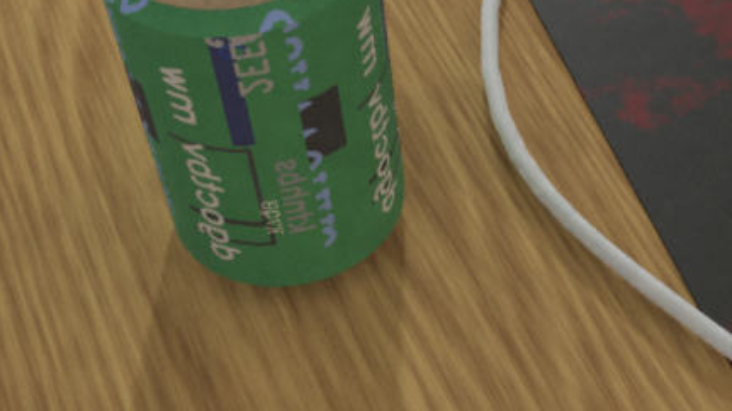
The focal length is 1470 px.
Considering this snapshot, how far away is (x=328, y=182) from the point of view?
442 mm

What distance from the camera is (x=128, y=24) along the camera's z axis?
40.4 centimetres

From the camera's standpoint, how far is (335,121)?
426 mm

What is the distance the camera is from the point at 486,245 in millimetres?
482

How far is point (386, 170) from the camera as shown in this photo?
0.463 metres

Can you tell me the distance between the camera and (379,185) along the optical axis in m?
0.462

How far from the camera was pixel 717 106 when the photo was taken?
51.1 centimetres

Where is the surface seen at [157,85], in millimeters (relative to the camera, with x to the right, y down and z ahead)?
(-57, -33, 416)

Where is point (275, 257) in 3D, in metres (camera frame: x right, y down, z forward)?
(-0.028, 0.016, 0.461)

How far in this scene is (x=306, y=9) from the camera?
0.394 meters
